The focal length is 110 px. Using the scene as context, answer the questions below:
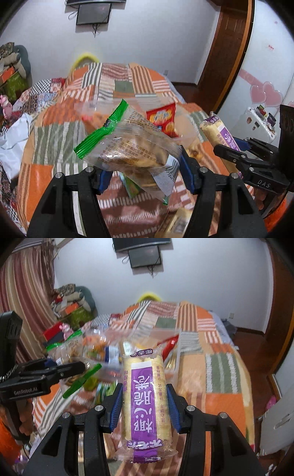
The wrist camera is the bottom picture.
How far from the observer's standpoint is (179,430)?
0.064m

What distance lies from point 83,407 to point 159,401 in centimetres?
23.1

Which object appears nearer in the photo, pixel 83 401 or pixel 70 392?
pixel 70 392

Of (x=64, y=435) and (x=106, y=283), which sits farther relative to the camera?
(x=106, y=283)

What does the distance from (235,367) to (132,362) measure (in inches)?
10.83

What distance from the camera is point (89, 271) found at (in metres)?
1.206

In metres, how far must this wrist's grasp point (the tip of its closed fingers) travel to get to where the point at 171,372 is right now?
0.084

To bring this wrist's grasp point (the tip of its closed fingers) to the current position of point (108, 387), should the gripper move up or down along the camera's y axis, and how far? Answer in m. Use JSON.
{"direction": "down", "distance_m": 0.031}

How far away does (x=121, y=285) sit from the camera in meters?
1.339

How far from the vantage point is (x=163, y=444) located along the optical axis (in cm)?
7.3

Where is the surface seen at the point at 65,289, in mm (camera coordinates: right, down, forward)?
(-1338, -1213, 1311)

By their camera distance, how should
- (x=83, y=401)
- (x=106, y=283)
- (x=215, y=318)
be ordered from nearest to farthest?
1. (x=83, y=401)
2. (x=215, y=318)
3. (x=106, y=283)

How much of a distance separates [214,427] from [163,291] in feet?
5.260

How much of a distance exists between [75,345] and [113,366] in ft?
0.322

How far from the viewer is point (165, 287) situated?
1268 mm

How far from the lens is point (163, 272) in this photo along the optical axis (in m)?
1.129

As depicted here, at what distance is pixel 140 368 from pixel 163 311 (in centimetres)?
64.7

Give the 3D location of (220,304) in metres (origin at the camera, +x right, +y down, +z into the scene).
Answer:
(1.101, -0.796, 1.215)

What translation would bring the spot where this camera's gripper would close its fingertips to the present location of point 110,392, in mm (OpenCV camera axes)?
(-74, 35, 108)

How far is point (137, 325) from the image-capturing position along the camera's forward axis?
577 mm

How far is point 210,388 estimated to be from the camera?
0.725 feet

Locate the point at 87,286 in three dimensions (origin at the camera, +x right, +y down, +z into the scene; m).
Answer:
(-0.906, -1.186, 1.395)

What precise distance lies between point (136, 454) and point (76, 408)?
9.49 inches

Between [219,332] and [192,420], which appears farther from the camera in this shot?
[219,332]

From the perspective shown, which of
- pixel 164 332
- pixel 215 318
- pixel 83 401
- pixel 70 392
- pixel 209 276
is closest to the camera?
pixel 70 392

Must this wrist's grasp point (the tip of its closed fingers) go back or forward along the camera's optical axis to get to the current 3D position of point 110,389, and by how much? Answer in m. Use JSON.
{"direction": "forward", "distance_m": 0.113}

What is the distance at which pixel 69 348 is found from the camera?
0.480 feet
